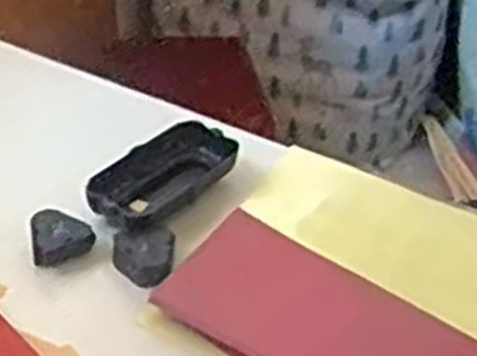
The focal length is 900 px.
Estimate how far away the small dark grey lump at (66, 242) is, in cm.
55.8
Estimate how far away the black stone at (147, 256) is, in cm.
55.4
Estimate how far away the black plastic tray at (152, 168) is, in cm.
59.8
